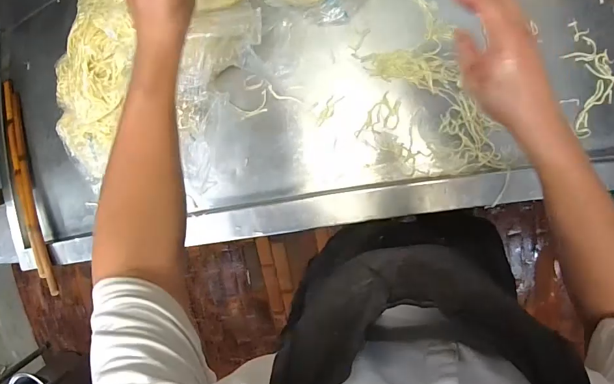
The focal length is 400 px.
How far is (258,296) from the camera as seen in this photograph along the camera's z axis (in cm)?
159.2

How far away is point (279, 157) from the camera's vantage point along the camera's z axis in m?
0.68

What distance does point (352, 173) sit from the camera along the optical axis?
65.3 centimetres

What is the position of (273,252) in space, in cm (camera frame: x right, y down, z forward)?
(-13.4, 23.8, 156.8)

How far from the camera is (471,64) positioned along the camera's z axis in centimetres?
30.4

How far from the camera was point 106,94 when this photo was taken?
2.072 feet

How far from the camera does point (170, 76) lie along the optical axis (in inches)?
14.85

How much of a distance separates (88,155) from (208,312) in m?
1.08

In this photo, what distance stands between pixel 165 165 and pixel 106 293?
0.440 feet

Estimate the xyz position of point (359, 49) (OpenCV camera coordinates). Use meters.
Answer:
(0.082, -0.237, 0.631)

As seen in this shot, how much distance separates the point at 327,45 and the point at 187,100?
0.793ft

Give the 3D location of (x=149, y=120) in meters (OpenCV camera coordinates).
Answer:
(-0.155, -0.073, 0.369)

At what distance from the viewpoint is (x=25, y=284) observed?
1.79 meters

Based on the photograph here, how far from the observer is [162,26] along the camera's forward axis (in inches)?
14.15

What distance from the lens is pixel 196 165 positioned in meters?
0.63
